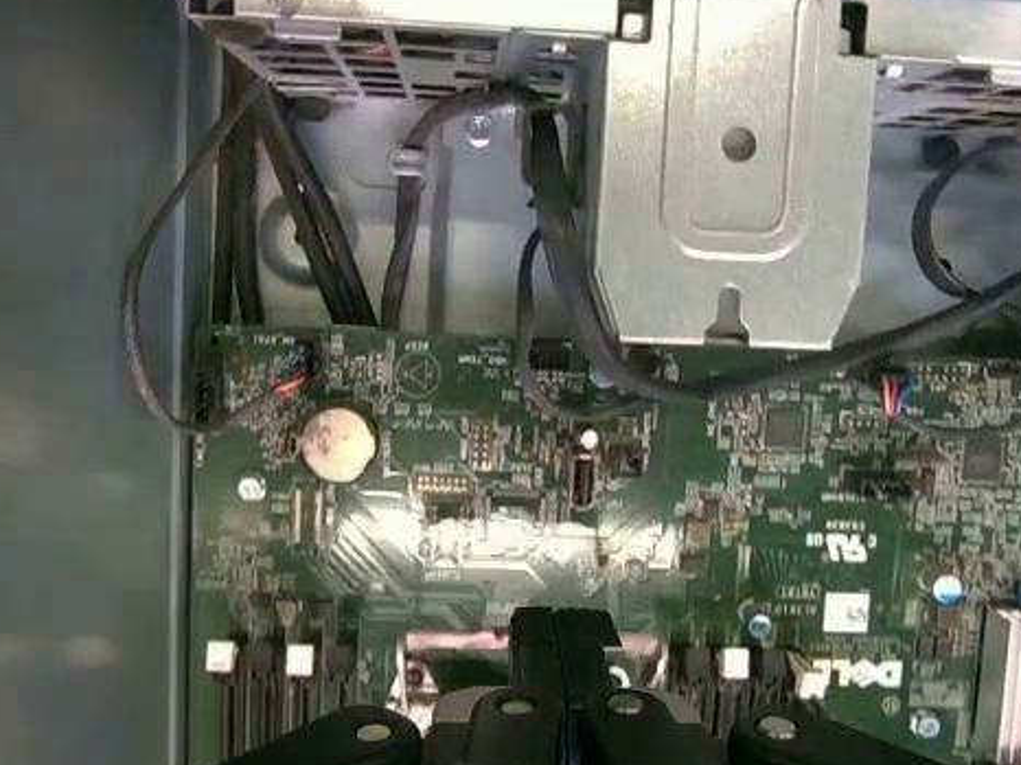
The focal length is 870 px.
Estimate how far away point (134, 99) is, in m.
0.193
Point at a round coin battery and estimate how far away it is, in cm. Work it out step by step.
Location: (334, 439)
Endpoints: (310, 417), (364, 471)
Apparent span = √((364 - 310)² + (471 - 417)²) = 76 px
Actual span ≈ 2.1 cm
Depth = focal length · actual span / apparent span = 870 · 2.1 / 76 = 24.0 cm
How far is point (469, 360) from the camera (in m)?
0.240
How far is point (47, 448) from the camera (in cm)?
16.0
